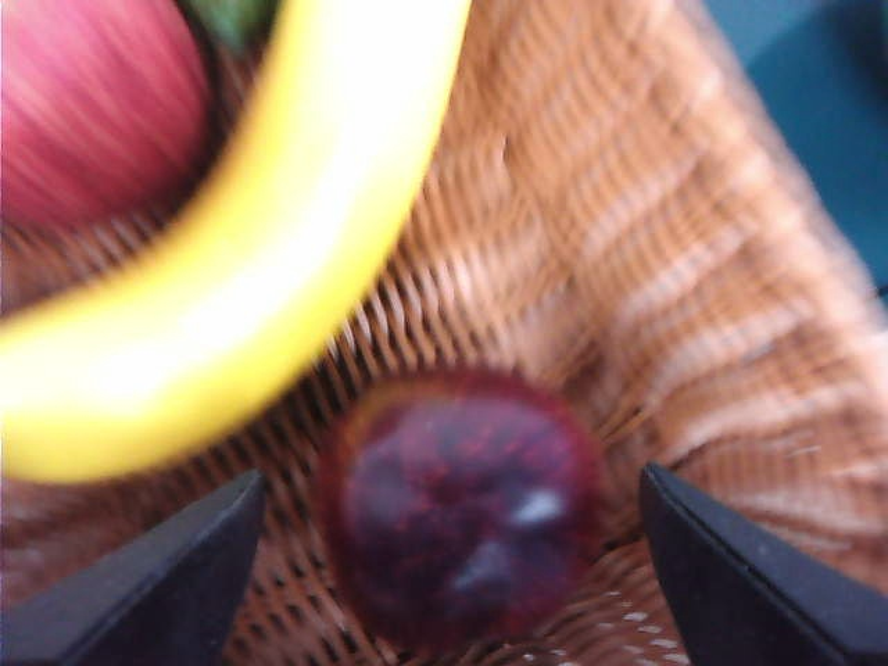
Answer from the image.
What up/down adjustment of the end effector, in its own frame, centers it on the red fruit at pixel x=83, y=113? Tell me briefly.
Shift 0.068 metres up.

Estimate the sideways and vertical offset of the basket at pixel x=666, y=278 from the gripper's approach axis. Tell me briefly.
Go 0.052 metres to the right and 0.029 metres up.

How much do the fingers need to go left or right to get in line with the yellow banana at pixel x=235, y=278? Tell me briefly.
About 0.048 metres to the left.

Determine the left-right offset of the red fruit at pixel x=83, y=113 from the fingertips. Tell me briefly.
That's 0.076 metres to the left.

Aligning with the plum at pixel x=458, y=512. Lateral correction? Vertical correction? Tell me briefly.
Correction is 0.000 metres to the left and 0.003 metres down.

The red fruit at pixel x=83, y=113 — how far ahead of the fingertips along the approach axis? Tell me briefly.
Close to 0.031 metres.

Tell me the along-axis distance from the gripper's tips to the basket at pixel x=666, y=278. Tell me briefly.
0.046 metres ahead.

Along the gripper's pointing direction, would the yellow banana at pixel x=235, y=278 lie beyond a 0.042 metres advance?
No.

